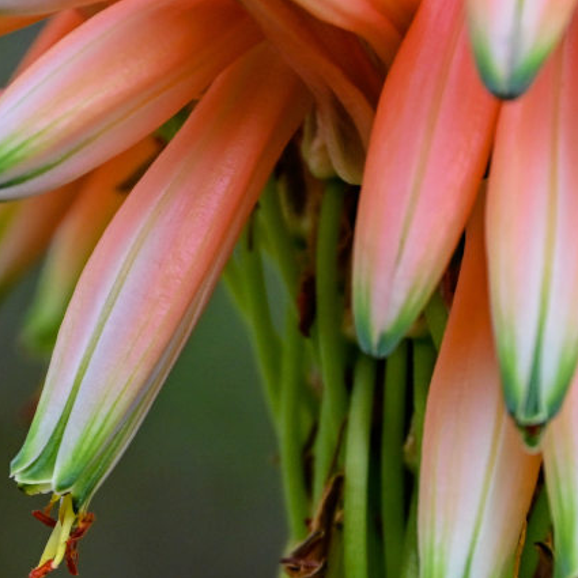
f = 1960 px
Actual length of the drooping flower at (x=155, y=280), please.
The longest measurement of the drooping flower at (x=155, y=280) is around 37 millimeters.
depth of the thin green stalk at (x=359, y=544)
Along the camera's viewing axis, the thin green stalk at (x=359, y=544) is 143 millimeters out.
Quick check: width of the drooping flower at (x=155, y=280)?
The real-world width of the drooping flower at (x=155, y=280) is close to 8 millimeters.
